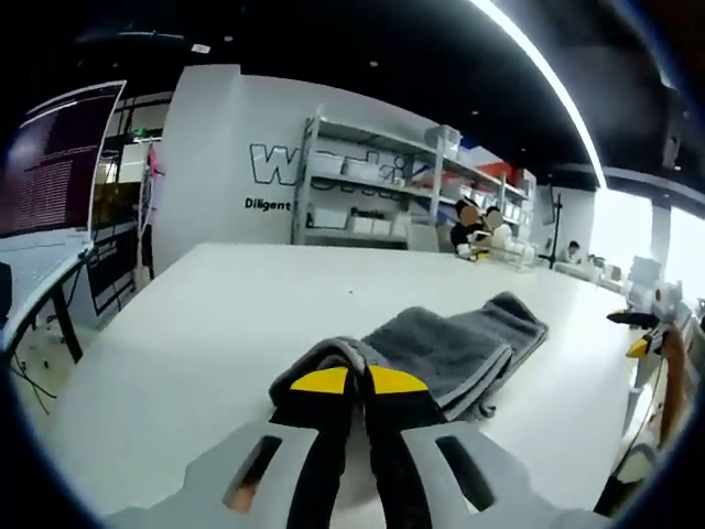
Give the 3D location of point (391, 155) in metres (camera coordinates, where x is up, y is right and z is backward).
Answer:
(1.499, 0.481, -2.961)

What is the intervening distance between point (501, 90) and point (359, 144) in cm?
207.2

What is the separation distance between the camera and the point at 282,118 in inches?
88.46

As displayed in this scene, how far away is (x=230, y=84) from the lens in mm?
1772

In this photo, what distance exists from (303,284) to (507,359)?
450 mm

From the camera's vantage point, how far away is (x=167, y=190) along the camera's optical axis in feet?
5.796

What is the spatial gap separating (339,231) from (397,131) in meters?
1.737

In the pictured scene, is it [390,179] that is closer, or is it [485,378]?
[485,378]

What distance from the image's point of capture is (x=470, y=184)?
12.111ft

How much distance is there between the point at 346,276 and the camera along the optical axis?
658 mm

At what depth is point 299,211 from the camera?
2.504m

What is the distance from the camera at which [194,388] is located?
174mm

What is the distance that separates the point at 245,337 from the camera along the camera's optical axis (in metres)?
0.291

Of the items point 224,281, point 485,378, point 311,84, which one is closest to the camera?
point 485,378

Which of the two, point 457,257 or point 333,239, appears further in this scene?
point 333,239

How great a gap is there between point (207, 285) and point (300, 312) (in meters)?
0.234

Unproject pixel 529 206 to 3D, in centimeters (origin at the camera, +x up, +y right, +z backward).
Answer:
(129.3, 384.6, -405.3)

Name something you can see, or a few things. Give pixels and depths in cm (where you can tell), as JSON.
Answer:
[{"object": "dark screen", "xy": [61, 155]}, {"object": "white table", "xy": [210, 330], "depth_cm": 28.7}, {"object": "grey towel", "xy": [457, 342]}]
